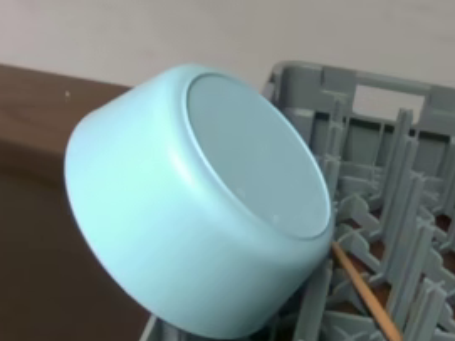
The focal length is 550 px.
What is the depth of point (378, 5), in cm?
54.8
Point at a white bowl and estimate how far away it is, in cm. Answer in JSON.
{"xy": [192, 175], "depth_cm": 18.2}
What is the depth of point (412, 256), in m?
0.300
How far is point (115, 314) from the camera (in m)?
0.319
